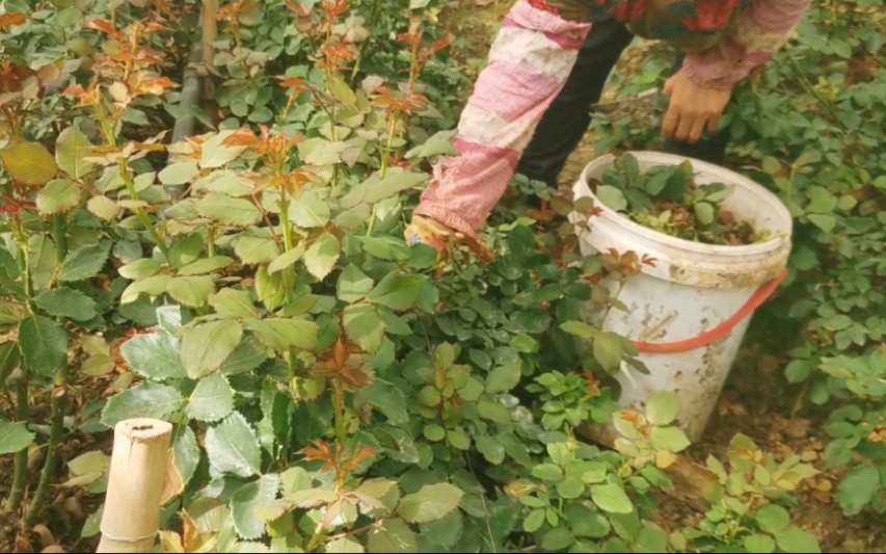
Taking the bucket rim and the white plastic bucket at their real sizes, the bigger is the white plastic bucket.
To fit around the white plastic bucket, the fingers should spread 0.27 m.
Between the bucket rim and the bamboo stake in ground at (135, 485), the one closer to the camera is the bamboo stake in ground.
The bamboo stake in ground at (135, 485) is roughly 0.05 m across.
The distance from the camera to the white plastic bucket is 1.74 m.
